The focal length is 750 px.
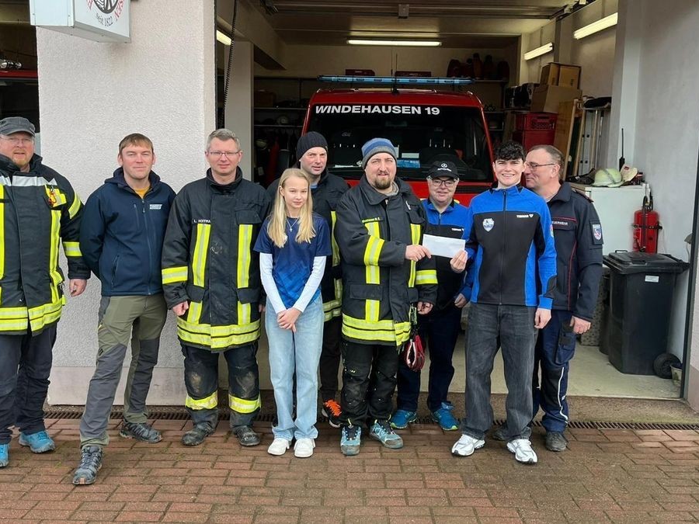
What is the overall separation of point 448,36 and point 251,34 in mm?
4936

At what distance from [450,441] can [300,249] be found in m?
1.64

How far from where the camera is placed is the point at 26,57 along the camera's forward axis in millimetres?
17430

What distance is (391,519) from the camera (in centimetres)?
382

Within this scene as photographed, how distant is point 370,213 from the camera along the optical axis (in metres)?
4.45

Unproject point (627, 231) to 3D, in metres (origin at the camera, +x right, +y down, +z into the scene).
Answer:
(2.69, -0.29, 7.25)

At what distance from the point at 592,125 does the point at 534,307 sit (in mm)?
5563

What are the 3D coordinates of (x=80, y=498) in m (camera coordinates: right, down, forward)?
(-1.43, 1.26, 4.00)

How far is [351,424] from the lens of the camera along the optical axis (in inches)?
185

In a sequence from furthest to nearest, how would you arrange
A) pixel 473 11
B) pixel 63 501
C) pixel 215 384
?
1. pixel 473 11
2. pixel 215 384
3. pixel 63 501

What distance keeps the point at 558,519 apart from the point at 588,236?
5.58 feet

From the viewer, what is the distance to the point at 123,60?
5090 millimetres

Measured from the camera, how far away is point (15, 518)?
3765mm

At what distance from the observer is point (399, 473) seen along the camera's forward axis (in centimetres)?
439

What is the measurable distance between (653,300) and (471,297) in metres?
2.45

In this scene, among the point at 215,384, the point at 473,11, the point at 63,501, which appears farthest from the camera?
the point at 473,11

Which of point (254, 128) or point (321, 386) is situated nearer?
point (321, 386)

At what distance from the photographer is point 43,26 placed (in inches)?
165

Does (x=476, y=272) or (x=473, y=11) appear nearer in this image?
(x=476, y=272)

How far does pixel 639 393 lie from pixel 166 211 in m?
3.86

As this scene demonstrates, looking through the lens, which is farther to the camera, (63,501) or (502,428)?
(502,428)

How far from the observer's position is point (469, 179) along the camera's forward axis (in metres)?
7.11

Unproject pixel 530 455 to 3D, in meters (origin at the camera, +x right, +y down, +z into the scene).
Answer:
(1.09, 1.16, 4.51)
